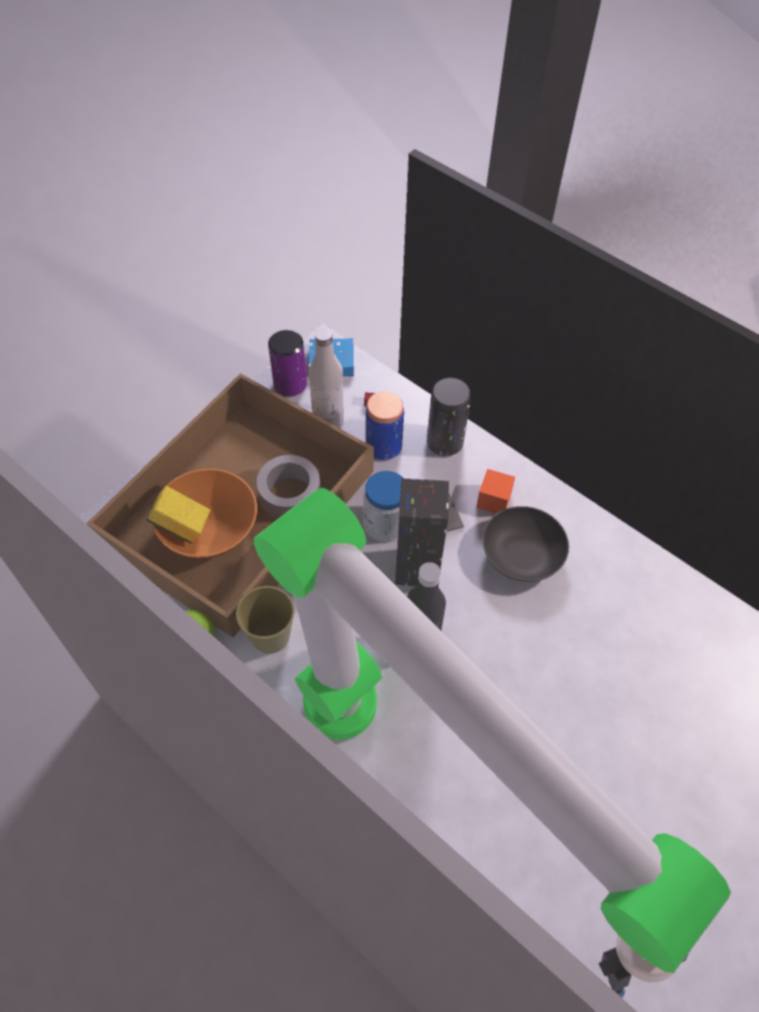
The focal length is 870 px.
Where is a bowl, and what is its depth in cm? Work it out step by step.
Pixel: (525, 544)
Endpoints: (482, 544), (568, 544)
Size in pixels = 568 - 482 = 86 px
Actual size: about 14.6 cm
Distance from the camera = focal length * actual size / size in pixels = 870 * 14.6 / 86 = 147.7 cm
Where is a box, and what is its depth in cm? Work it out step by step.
Pixel: (421, 527)
Endpoints: (399, 531), (446, 534)
Size in pixels = sqrt((446 - 399)^2 + (534 - 531)^2) = 47 px
Actual size: about 7.2 cm
Distance from the camera = focal length * actual size / size in pixels = 870 * 7.2 / 47 = 133.3 cm
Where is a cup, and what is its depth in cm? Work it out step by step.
Pixel: (266, 618)
Endpoints: (257, 649), (270, 586)
Size in pixels = sqrt((270 - 257)^2 + (649 - 586)^2) = 64 px
Actual size: about 9.9 cm
Distance from the camera = focal length * actual size / size in pixels = 870 * 9.9 / 64 = 134.6 cm
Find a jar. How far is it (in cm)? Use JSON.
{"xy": [381, 505], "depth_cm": 141.8}
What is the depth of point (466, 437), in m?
1.64
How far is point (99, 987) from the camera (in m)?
1.68
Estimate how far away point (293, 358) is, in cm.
159.4
